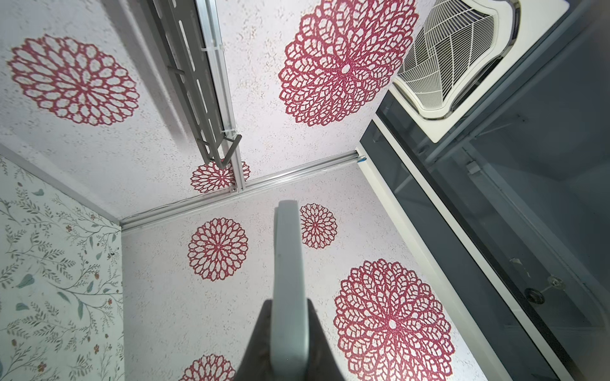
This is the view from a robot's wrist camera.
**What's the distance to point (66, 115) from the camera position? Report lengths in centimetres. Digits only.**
42.5

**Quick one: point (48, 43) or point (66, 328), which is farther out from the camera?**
point (66, 328)

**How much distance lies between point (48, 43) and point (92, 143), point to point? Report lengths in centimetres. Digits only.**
21.2

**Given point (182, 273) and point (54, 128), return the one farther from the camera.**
point (182, 273)

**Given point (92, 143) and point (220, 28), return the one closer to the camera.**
point (220, 28)

